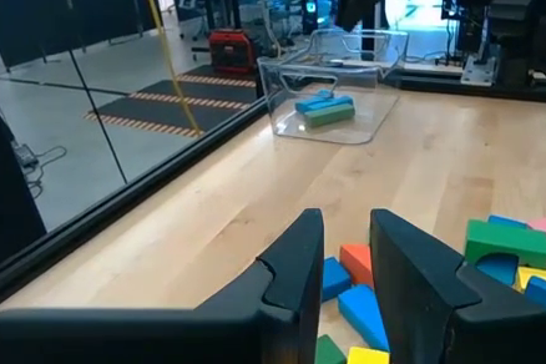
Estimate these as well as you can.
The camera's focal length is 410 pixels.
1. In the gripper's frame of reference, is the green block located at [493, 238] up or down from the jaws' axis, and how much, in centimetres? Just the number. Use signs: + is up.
-10.7
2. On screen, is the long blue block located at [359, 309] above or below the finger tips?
below
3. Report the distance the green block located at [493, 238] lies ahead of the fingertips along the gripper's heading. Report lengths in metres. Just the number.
0.179
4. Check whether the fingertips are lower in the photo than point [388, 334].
no
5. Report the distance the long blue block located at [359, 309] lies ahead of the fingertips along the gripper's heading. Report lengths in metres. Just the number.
0.130
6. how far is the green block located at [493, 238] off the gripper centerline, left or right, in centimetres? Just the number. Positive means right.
+13.5
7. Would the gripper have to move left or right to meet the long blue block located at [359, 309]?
right
